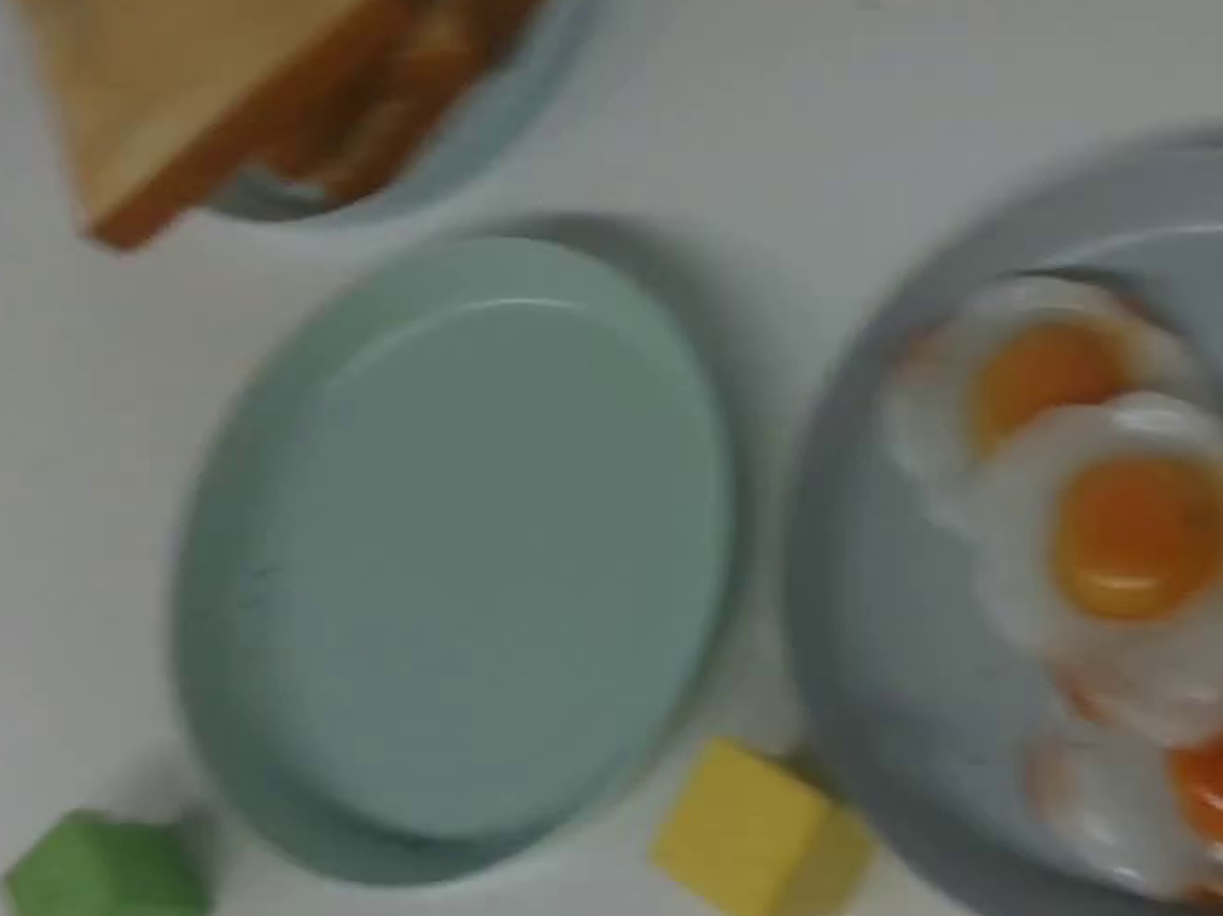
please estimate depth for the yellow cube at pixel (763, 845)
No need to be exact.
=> ~37 centimetres
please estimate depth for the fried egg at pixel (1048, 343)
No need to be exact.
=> ~40 centimetres
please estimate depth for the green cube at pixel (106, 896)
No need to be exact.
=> ~45 centimetres
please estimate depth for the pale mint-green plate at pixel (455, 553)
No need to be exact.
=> ~47 centimetres
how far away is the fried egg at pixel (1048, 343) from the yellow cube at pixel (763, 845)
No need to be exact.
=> ~14 centimetres
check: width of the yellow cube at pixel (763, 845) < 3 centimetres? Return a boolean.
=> false
